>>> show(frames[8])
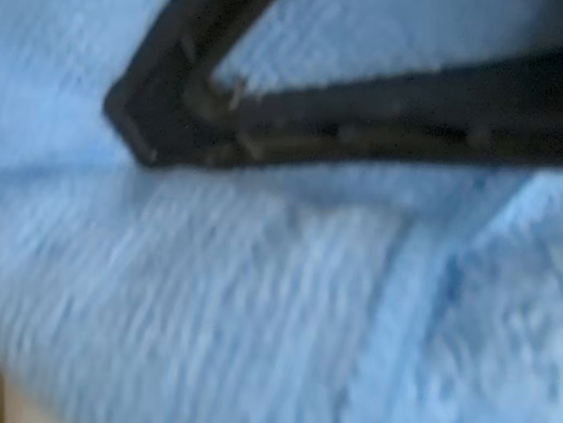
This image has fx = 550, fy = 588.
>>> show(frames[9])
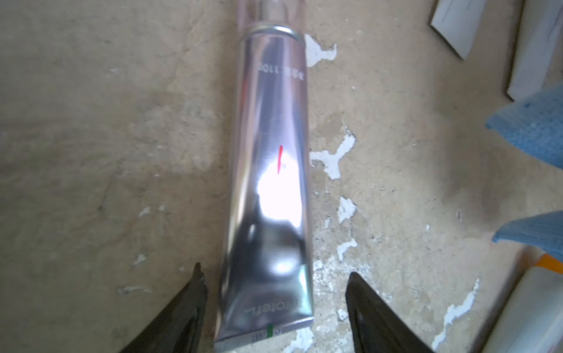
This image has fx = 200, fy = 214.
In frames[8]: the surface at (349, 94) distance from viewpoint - 8.1 centimeters.
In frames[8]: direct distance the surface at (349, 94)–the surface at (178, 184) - 2.6 centimeters.
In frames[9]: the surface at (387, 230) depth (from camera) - 13.8 centimeters.
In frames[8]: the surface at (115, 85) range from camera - 7.5 centimeters.
